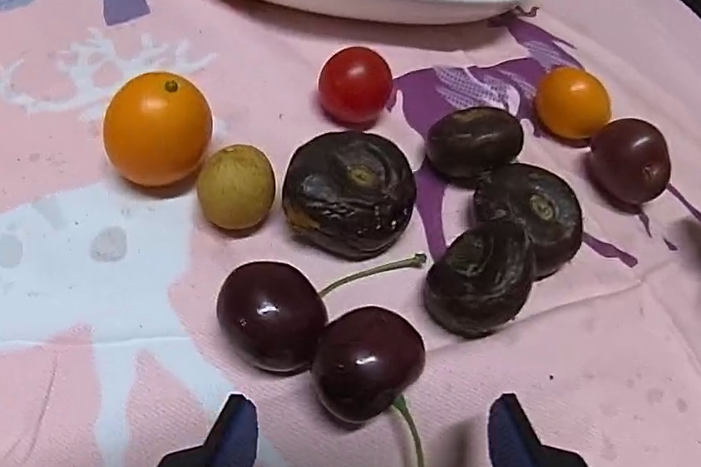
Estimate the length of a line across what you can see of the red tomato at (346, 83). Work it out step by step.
Physical span ≈ 2.8 cm
Opposite edges: (319, 79), (391, 91)
Span in the image = √((391 - 319)² + (91 - 79)²) = 73 px
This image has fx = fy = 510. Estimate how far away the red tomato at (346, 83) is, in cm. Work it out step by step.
Distance = focal length · physical span / span in the image = 510 · 2.8 / 73 = 19.6 cm
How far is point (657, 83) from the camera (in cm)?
30.0
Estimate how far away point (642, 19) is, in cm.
36.2
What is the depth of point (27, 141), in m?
0.159
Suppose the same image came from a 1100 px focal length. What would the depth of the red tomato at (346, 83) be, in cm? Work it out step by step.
Distance = focal length · physical span / span in the image = 1100 · 2.8 / 73 = 42.2 cm
